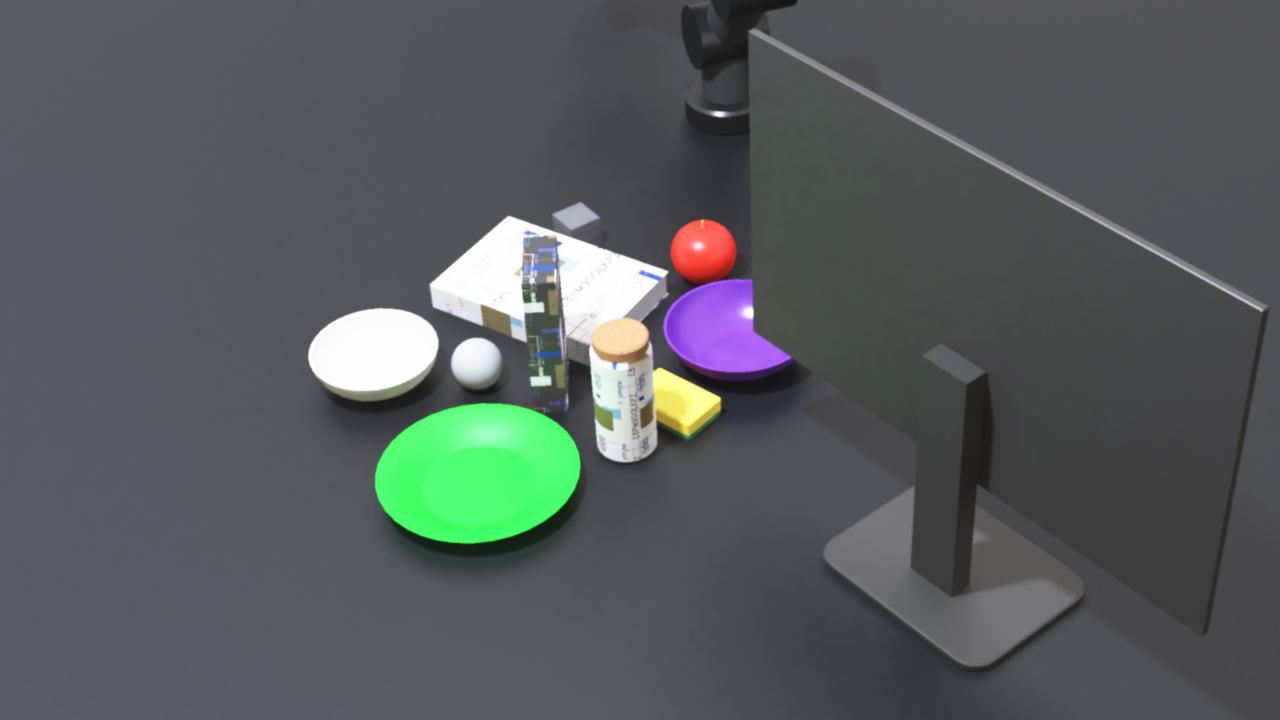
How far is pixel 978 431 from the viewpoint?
1.837 metres

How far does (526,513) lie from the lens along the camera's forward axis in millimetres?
2077

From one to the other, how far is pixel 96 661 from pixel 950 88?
53.34 inches

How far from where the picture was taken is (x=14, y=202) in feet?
8.465

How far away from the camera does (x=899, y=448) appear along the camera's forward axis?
2139mm

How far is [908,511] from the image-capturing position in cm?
205.0

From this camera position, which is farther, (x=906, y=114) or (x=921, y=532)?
(x=921, y=532)

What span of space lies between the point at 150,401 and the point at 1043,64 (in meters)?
1.264

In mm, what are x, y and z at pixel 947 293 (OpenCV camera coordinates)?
(273, -59, 1792)

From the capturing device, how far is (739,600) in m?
1.979

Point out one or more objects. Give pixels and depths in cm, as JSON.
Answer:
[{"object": "plate", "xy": [477, 473], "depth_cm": 213.4}, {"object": "bowl", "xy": [374, 354], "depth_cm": 229.8}]

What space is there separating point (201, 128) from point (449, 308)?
55.8cm

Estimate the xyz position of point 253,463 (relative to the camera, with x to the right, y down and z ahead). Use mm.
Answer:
(-415, 111, 2170)

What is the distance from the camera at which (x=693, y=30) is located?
2.558m

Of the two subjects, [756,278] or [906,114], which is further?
[756,278]

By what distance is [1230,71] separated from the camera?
8.802 ft

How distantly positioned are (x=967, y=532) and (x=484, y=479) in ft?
1.709

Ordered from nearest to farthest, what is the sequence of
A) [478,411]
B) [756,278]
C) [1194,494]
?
[1194,494]
[756,278]
[478,411]
